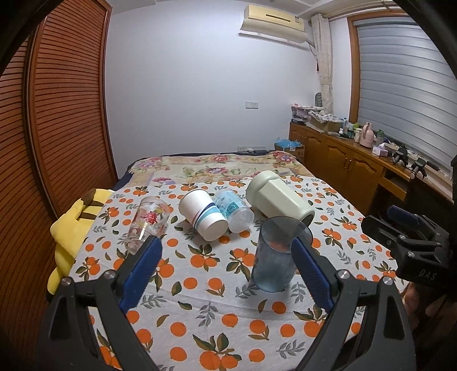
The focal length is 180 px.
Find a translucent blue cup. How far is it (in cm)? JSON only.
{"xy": [273, 269], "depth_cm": 19.1}
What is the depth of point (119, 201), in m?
0.407
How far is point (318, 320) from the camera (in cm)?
16.9
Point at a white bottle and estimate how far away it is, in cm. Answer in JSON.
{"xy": [237, 213], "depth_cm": 31.2}
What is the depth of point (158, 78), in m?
1.695
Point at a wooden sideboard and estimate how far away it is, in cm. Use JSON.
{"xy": [359, 174], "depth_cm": 122.9}
